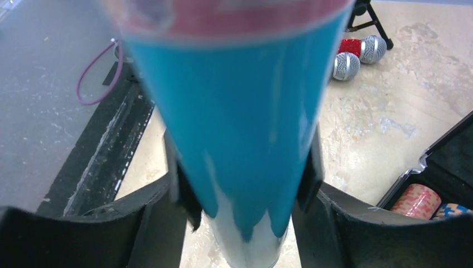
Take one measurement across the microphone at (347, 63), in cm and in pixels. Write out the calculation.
Physical size ≈ 5.0 cm
Endpoints: (344, 80), (349, 52)
Size in pixels = √((349 - 344)² + (80 - 52)²) = 28 px
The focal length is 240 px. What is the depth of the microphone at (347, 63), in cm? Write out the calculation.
Depth = focal length × physical size / size in pixels = 240 × 5.0 / 28 = 42.9 cm
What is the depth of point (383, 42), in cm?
44.4
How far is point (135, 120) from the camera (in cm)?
45.0
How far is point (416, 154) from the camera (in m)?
0.384
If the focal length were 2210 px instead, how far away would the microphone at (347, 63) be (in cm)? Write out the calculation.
Depth = focal length × physical size / size in pixels = 2210 × 5.0 / 28 = 394.6 cm
